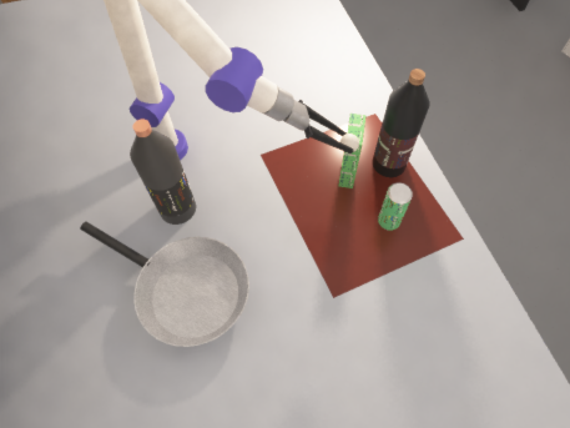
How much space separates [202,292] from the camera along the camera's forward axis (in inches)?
39.56

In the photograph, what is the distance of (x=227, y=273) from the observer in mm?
1025

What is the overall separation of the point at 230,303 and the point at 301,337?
0.554ft

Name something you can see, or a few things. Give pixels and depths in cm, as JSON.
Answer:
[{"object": "can", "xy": [394, 206], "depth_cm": 97.4}, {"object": "bottle", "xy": [162, 174], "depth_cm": 90.8}, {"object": "box", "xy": [352, 159], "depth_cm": 102.4}, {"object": "pan", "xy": [186, 288], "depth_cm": 101.0}]

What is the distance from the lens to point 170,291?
1007 millimetres

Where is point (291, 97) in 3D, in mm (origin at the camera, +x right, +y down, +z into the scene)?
(11, -203, 790)

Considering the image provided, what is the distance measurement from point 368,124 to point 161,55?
25.81 inches

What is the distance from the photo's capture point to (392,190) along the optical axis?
3.185 ft

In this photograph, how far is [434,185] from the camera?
1.13 metres

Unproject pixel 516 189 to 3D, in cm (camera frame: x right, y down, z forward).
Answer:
(98.4, -10.5, 189.0)

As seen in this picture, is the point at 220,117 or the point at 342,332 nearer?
the point at 342,332

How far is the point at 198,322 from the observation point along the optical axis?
97.4 cm

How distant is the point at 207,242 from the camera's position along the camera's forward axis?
3.370 ft

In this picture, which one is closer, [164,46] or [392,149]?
[392,149]

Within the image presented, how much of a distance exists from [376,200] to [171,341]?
568mm

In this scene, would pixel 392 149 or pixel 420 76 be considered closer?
pixel 420 76

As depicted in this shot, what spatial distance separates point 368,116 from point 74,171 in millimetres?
785

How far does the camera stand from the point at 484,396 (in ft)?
2.94
